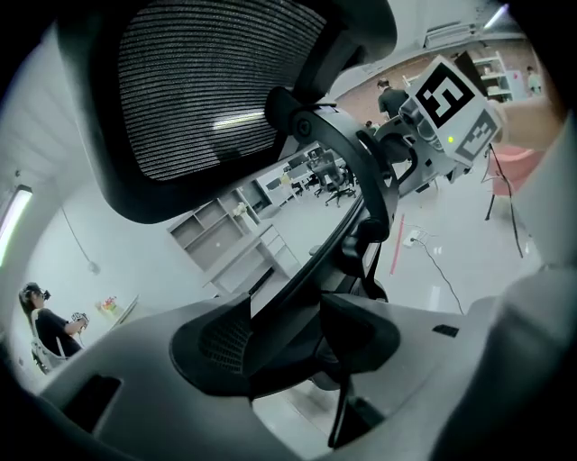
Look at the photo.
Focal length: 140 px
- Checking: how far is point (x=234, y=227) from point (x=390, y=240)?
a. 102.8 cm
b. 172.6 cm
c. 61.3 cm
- b.
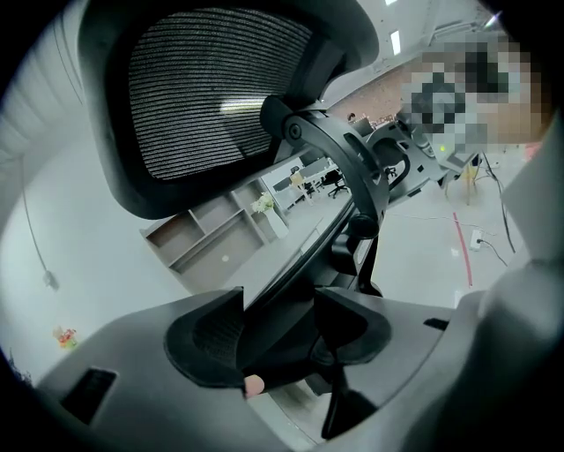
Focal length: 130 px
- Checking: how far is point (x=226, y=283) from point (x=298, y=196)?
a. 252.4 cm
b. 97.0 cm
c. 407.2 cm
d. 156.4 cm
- c.
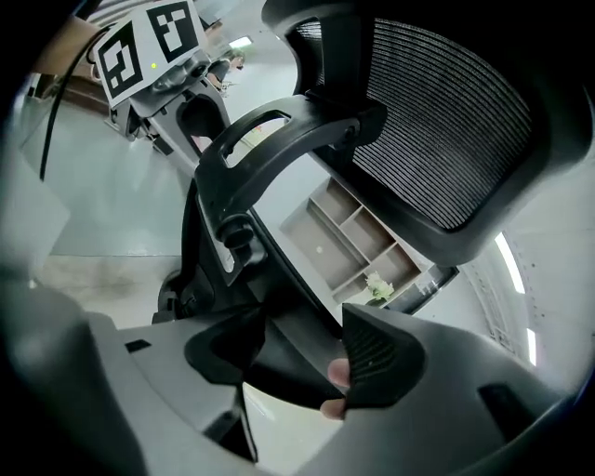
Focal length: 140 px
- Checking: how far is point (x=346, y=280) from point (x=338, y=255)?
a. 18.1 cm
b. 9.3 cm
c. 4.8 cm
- a.
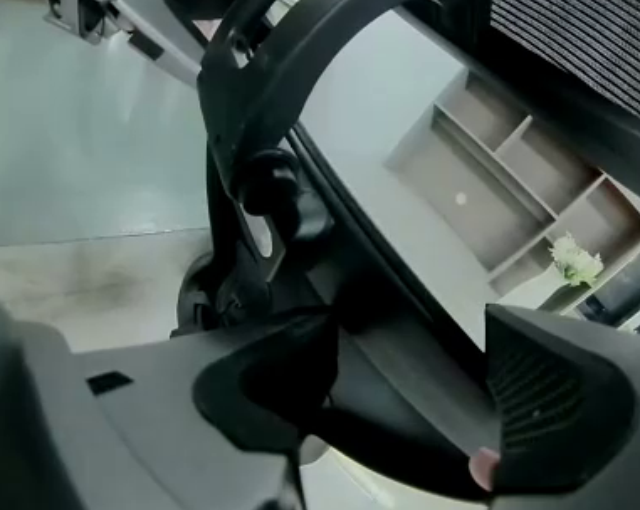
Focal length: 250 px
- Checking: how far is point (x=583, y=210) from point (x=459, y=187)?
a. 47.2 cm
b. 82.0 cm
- a.
